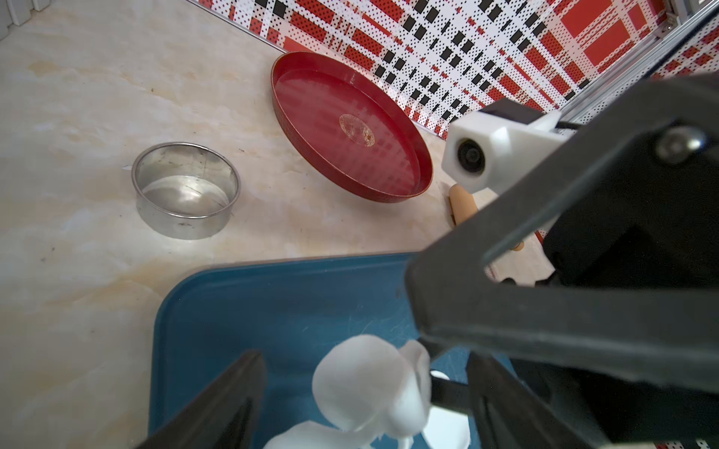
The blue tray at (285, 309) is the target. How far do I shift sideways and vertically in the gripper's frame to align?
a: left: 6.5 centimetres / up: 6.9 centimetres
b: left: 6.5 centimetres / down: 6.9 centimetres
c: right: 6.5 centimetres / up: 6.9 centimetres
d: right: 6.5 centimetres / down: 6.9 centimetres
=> b
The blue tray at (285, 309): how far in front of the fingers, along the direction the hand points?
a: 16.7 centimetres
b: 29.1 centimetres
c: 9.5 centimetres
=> c
